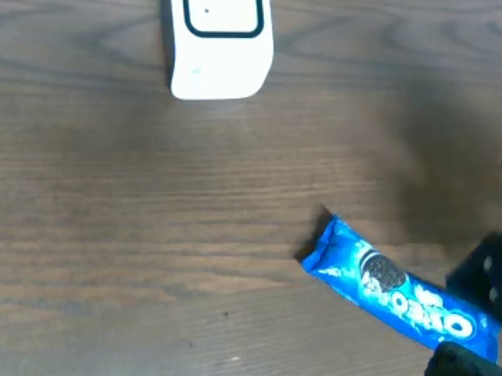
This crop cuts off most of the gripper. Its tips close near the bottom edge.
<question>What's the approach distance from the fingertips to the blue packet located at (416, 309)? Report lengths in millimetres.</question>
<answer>220 mm.</answer>
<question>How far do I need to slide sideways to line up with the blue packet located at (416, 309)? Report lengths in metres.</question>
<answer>Right 0.168 m.</answer>
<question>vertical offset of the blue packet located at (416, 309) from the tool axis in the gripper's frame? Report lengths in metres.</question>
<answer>Down 0.162 m.</answer>
